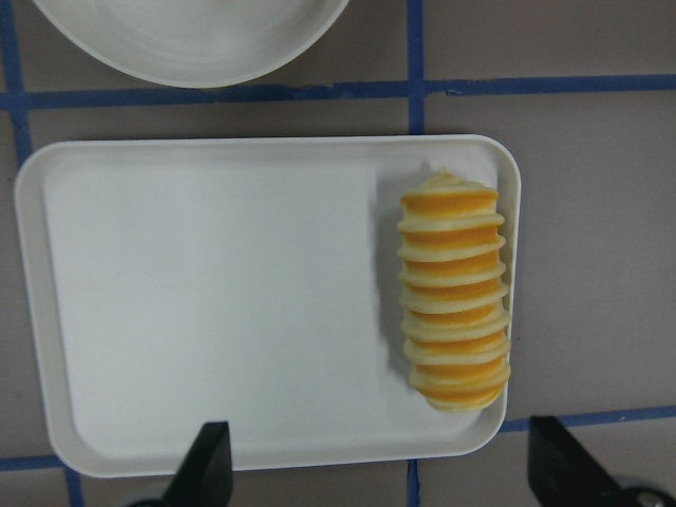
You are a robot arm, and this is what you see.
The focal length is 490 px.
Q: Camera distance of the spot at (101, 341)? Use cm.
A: Estimated at 32.2 cm.
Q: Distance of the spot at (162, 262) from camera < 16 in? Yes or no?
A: yes
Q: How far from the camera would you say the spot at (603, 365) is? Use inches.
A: Roughly 13.8 in.
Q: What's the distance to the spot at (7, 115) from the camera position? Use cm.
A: 29.0 cm or so.
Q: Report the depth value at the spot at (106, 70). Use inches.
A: About 11.4 in.
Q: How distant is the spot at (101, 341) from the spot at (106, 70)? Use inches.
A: 6.7 in
